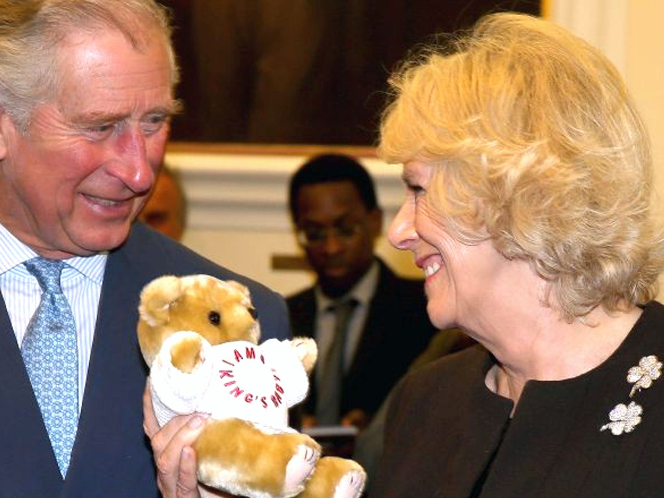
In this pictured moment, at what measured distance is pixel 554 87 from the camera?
2358mm

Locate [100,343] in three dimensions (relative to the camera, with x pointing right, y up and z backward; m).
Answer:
(-0.44, -0.18, -2.54)

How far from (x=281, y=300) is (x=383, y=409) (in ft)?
4.67

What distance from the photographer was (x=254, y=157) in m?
5.81

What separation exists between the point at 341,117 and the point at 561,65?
3397 mm

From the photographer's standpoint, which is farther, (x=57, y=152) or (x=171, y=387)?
(x=57, y=152)

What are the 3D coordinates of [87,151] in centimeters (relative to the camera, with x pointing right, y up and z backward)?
(-46, 18, -249)

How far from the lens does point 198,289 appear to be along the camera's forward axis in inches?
87.6

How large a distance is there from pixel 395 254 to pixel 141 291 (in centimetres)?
320

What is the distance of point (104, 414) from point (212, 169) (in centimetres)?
335

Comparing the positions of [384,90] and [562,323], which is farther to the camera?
[384,90]

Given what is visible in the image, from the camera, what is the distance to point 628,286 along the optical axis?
2371 millimetres

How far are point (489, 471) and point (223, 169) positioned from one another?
11.4 feet

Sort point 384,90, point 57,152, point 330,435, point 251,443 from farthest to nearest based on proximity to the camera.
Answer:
point 384,90 → point 330,435 → point 57,152 → point 251,443

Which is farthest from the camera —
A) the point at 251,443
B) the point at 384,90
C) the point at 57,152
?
the point at 384,90

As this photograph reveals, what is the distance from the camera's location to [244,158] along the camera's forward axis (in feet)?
19.1

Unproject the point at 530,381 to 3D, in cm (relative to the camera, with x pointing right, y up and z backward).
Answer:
(35, -24, -240)

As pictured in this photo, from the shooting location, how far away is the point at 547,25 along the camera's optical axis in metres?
2.47

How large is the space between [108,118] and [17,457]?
644 mm

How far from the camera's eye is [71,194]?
252cm

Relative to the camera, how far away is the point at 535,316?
2.38m

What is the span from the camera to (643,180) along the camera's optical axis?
2.35 metres

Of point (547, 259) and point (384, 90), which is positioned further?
point (384, 90)
